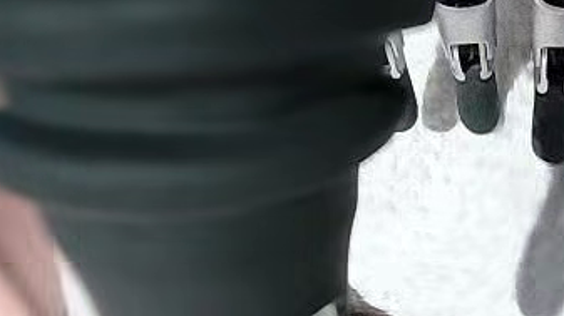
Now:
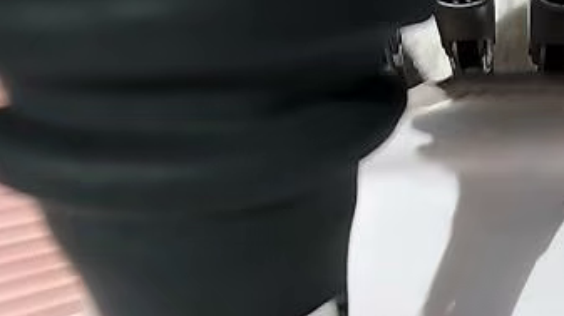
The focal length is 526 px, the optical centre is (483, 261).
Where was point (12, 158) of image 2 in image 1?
on the gripper
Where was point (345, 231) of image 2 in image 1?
on the gripper
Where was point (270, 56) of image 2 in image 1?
on the gripper
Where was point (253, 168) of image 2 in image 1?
on the gripper
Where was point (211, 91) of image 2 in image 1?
on the gripper
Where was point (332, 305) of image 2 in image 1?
on the gripper
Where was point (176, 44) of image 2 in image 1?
on the gripper
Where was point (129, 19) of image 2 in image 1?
on the gripper
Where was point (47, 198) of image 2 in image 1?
on the gripper
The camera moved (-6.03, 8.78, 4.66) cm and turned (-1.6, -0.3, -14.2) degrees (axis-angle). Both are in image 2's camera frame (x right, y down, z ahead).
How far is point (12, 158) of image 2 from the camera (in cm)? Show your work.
In image 1: it moves with the camera, so can't triangulate
Depth by eye ≈ 4.9 cm
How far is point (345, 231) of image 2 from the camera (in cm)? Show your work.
In image 1: it moves with the camera, so can't triangulate
Depth by eye ≈ 6.8 cm
